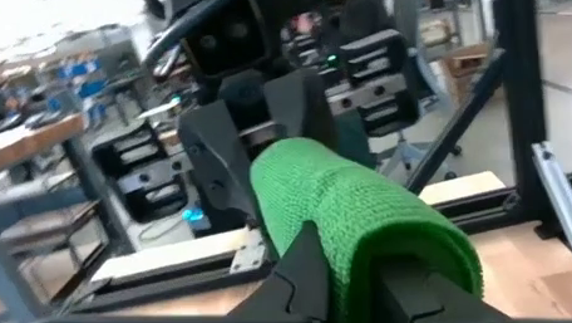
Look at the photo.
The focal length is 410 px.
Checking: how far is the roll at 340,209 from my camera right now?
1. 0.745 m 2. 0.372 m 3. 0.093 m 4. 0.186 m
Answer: 3
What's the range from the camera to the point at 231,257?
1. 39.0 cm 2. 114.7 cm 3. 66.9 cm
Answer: 3
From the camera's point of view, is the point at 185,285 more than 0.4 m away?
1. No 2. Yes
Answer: 2
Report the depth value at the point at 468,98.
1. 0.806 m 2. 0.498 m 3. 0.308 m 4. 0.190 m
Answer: 2
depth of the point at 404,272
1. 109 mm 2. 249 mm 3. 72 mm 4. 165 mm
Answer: 3
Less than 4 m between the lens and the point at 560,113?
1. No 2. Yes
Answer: 2
